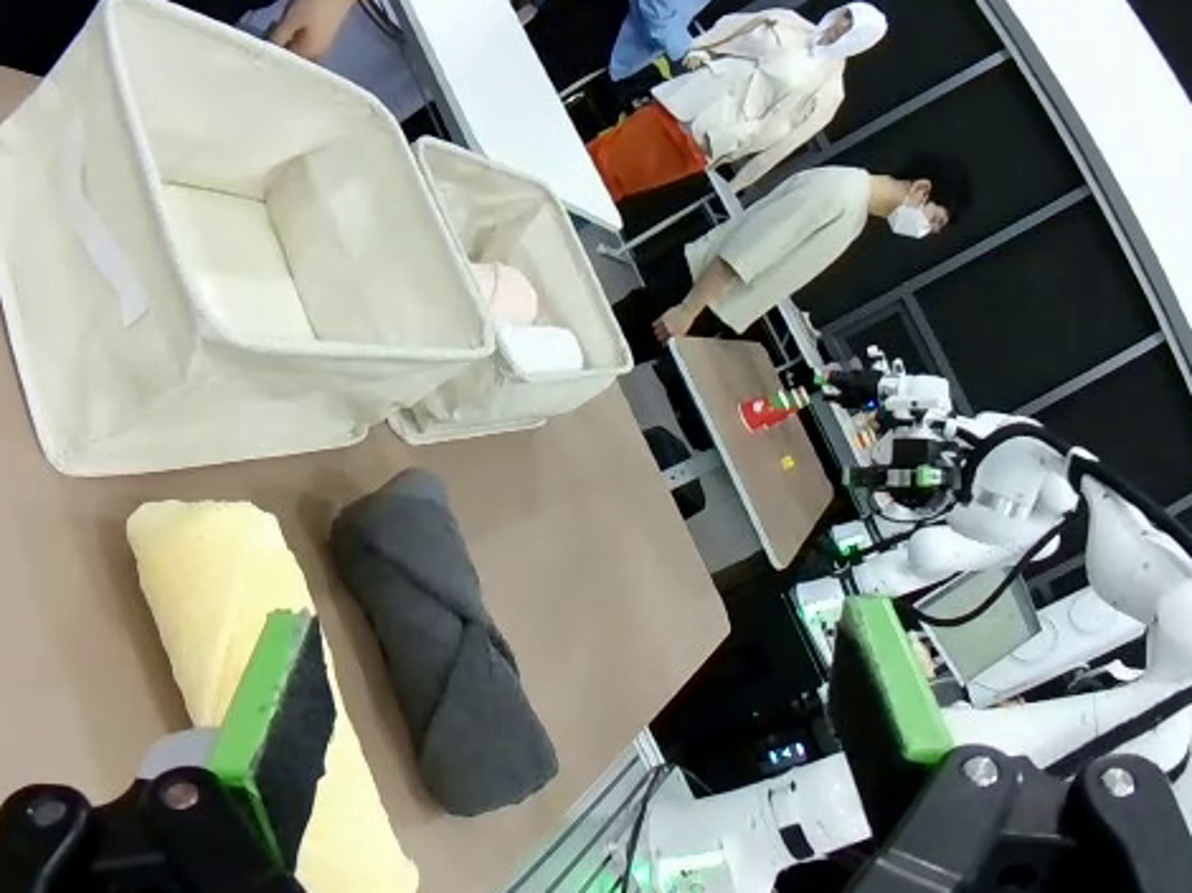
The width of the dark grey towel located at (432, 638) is 71 mm.
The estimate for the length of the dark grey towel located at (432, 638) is 204 mm.
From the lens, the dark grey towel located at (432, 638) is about 522 mm away.
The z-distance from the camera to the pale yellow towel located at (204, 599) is 393 mm.
